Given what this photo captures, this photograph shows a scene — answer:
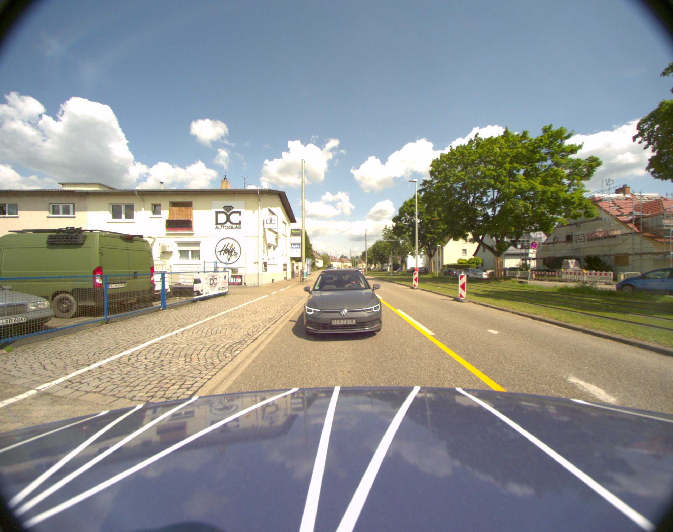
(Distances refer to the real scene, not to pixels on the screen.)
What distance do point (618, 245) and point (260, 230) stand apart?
35.7 m

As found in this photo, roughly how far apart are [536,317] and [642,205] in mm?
33152

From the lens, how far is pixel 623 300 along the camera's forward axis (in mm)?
11132

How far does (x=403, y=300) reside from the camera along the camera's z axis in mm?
11206

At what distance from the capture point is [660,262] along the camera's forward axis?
22.0m

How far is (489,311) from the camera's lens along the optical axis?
872 cm

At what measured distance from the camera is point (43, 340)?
4700mm

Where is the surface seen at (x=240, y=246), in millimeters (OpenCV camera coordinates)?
(-7332, -1639, 17835)

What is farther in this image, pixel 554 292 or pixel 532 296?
pixel 554 292

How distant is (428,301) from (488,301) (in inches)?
106

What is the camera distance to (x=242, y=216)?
17.8 m

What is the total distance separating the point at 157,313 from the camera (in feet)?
26.6

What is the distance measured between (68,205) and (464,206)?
107ft

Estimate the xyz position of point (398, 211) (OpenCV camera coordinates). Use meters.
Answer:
(10.32, -9.75, 40.07)

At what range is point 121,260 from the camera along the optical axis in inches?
294

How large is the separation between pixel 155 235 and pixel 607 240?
140 ft

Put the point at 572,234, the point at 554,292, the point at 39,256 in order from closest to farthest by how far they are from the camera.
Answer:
1. the point at 39,256
2. the point at 554,292
3. the point at 572,234

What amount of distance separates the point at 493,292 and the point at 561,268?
21.9 meters

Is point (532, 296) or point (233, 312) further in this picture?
point (532, 296)

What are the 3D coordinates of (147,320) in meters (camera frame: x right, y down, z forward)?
(-5.85, 1.59, 7.26)

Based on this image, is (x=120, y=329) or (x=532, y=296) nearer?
(x=120, y=329)

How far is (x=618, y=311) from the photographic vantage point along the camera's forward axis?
8612mm

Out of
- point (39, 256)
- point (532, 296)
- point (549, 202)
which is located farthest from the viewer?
point (549, 202)
